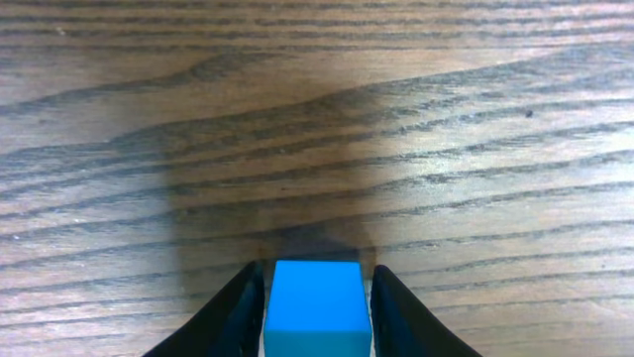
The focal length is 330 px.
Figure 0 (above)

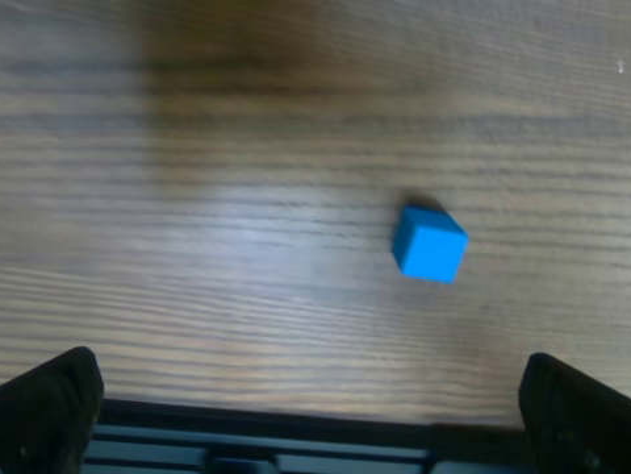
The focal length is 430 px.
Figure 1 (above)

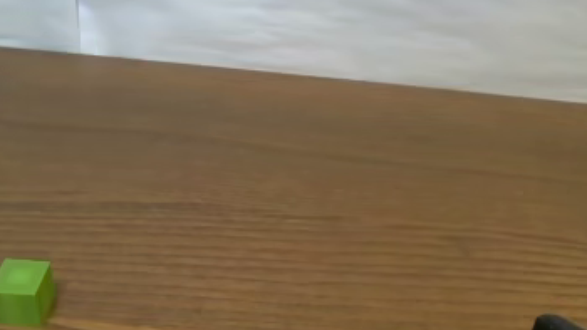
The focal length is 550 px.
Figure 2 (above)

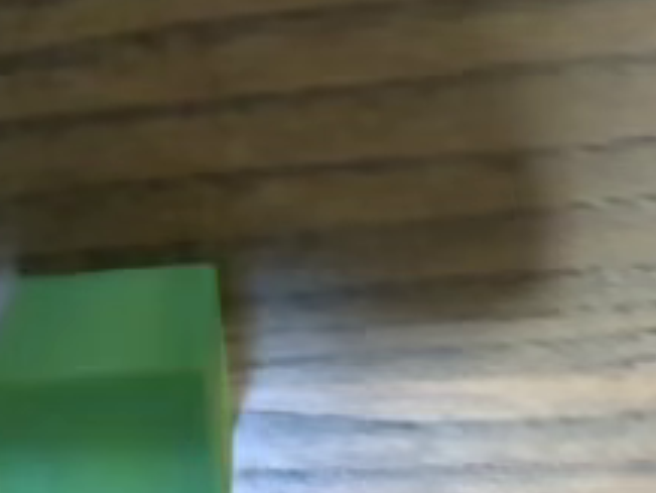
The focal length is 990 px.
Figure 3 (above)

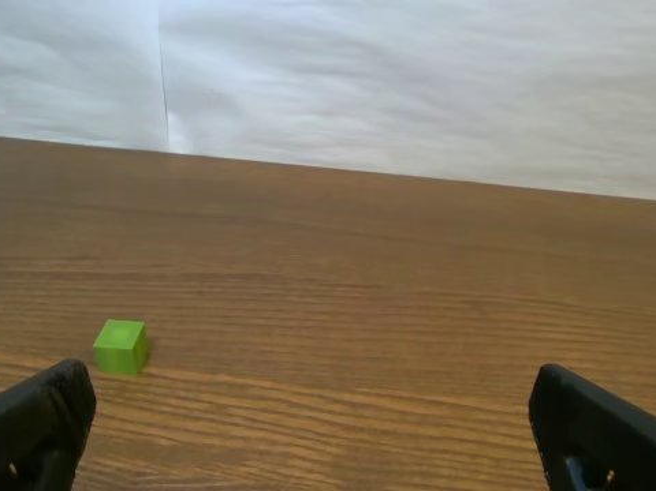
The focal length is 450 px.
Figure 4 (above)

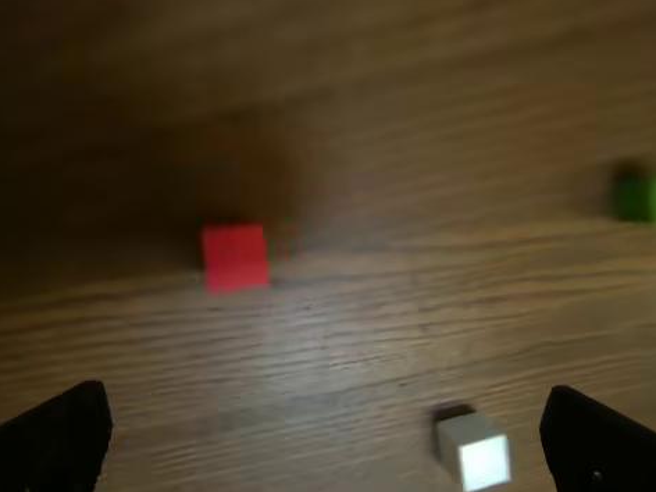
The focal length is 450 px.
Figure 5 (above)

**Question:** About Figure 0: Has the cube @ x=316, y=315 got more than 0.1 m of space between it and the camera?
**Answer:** No.

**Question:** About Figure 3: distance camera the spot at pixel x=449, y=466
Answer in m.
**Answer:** 0.144 m.

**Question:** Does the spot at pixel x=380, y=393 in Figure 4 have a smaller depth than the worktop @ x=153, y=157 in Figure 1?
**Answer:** No.

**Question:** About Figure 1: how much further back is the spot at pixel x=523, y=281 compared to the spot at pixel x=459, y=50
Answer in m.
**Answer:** 0.050 m.

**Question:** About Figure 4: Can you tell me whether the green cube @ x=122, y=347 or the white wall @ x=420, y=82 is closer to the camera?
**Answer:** The green cube.

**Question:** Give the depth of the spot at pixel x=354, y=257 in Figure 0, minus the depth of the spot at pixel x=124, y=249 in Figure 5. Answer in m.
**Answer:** -0.120 m.

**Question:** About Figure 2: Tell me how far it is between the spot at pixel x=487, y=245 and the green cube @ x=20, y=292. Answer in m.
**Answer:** 0.315 m.

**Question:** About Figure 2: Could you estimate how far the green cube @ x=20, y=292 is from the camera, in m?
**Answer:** 0.284 m.

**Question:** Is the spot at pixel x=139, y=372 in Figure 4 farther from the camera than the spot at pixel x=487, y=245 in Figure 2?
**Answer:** No.

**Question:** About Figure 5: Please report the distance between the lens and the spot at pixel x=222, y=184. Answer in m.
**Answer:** 0.228 m.

